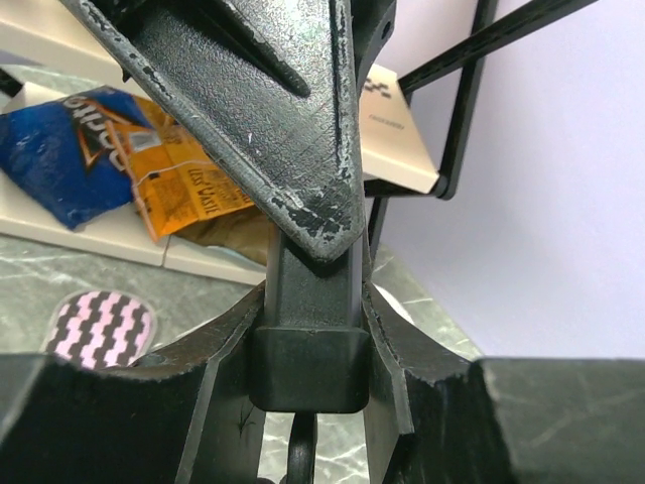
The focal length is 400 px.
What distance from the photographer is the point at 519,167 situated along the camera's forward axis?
1.686 ft

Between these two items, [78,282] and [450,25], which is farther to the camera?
[450,25]

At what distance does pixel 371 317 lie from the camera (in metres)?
0.104

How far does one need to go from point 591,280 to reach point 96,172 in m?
0.600

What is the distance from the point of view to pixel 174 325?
424mm

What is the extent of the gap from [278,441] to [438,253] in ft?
1.209

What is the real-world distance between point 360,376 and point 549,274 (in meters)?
0.519

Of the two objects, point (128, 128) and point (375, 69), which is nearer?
point (128, 128)

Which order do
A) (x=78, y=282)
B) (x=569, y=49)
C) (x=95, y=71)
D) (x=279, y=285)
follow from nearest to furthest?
(x=279, y=285), (x=95, y=71), (x=78, y=282), (x=569, y=49)

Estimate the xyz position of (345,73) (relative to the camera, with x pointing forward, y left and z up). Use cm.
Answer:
(8.6, -0.3, 3.6)

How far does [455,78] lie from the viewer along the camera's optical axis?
512 mm

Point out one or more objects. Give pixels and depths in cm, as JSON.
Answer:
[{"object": "zigzag-patterned pouch", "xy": [101, 328], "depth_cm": 37.1}, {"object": "black block", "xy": [306, 369], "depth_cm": 7.9}]

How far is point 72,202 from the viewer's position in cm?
41.6

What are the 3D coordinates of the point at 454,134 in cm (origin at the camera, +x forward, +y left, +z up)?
(42.3, -13.3, 11.2)

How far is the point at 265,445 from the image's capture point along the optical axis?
383 mm

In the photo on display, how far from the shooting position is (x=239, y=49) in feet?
0.285

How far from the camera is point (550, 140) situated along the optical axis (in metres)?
0.481

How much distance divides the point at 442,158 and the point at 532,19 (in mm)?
149
